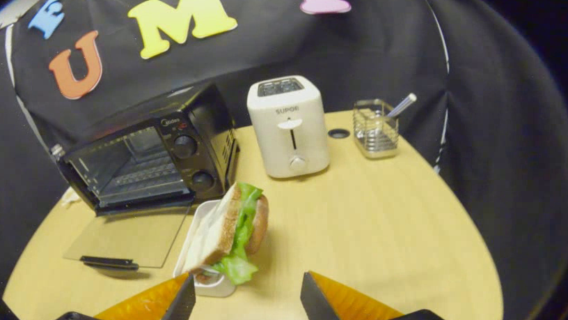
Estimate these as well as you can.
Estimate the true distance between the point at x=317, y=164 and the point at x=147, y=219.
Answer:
Straight line: 13.0 in.
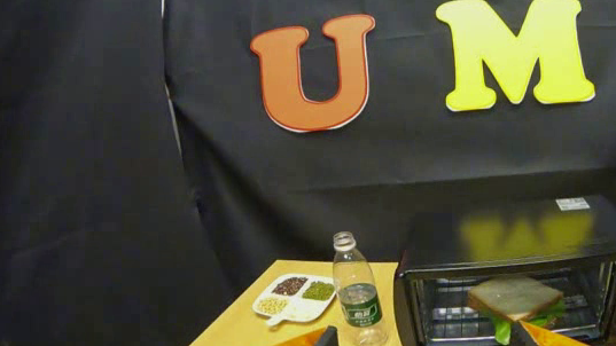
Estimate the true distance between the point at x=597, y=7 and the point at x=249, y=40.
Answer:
Straight line: 33.2 in.
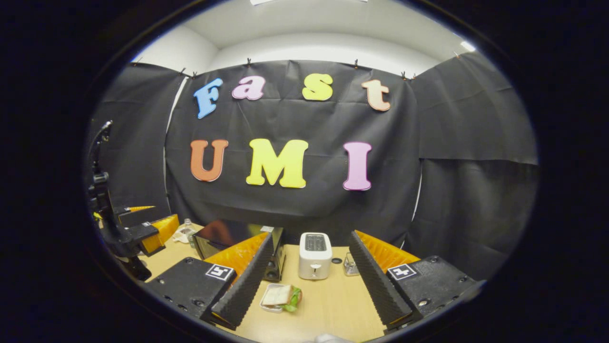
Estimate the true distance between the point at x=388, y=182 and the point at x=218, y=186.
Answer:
Straight line: 40.0 in.
